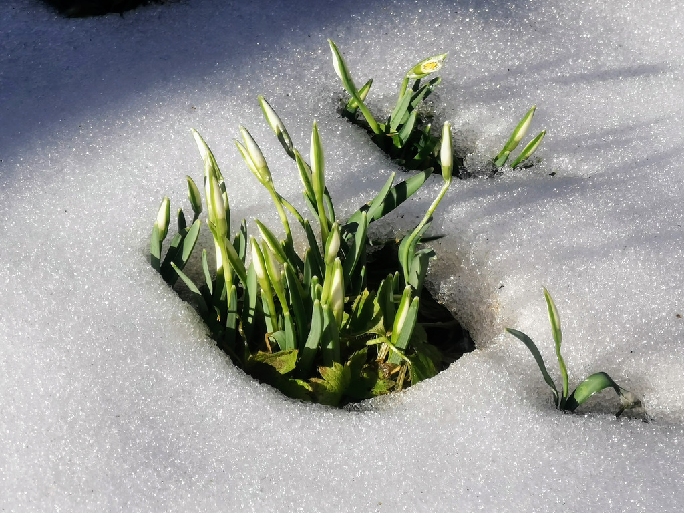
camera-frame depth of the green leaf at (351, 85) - 29.1 inches
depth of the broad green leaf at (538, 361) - 25.6 inches
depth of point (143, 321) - 27.7 inches
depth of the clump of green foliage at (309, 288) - 27.8 inches
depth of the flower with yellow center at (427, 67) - 29.0 inches
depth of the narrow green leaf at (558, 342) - 25.2 inches
